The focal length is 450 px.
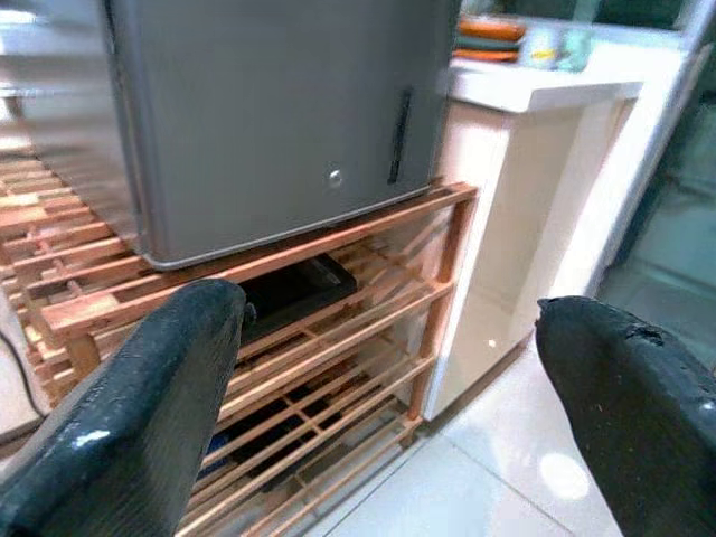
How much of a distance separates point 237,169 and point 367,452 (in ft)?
2.462

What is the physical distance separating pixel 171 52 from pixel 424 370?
67.6 cm

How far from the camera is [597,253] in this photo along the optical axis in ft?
3.454

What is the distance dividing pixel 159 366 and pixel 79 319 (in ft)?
1.065

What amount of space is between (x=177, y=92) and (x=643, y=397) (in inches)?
13.19

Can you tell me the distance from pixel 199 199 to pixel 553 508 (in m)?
0.929

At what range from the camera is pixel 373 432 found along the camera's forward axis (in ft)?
3.087

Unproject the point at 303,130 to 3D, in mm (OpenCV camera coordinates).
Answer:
(-47, -121, 405)

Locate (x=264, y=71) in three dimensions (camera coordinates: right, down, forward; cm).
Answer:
(-7.2, -15.3, 35.4)

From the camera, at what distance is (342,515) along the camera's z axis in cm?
84.9

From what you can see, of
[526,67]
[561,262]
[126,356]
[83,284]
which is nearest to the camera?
[126,356]

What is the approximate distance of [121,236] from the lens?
15.10 inches

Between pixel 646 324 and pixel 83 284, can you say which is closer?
pixel 646 324

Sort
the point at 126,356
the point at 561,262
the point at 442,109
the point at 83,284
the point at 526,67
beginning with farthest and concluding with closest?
the point at 561,262, the point at 526,67, the point at 442,109, the point at 83,284, the point at 126,356

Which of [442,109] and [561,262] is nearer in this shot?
[442,109]

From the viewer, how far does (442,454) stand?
980 mm

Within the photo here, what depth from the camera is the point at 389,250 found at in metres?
0.779

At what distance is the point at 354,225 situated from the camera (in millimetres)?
513

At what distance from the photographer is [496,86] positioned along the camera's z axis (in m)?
0.572

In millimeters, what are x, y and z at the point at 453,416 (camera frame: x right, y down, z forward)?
(229, 357, 1064)

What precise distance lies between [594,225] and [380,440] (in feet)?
2.242

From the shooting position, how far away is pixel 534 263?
0.920 meters

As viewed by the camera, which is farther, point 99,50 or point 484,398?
point 484,398
